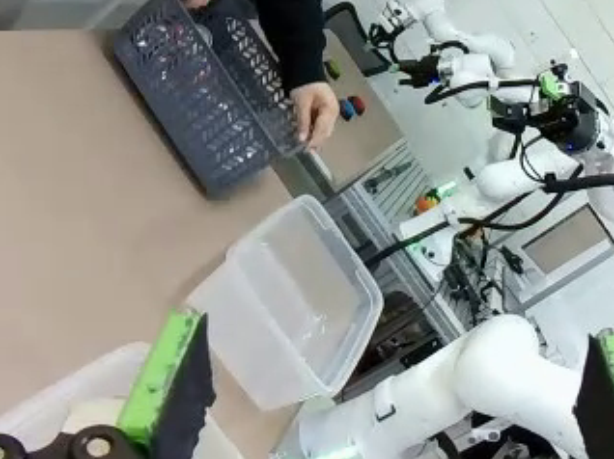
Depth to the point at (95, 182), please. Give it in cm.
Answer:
80.3 cm.
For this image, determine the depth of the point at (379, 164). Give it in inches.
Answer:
92.1 in.
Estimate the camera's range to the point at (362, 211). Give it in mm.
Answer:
2052 mm.
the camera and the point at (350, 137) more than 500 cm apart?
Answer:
No.
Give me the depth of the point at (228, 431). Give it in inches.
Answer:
29.9 in.
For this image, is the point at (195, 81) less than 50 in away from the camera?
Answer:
Yes.
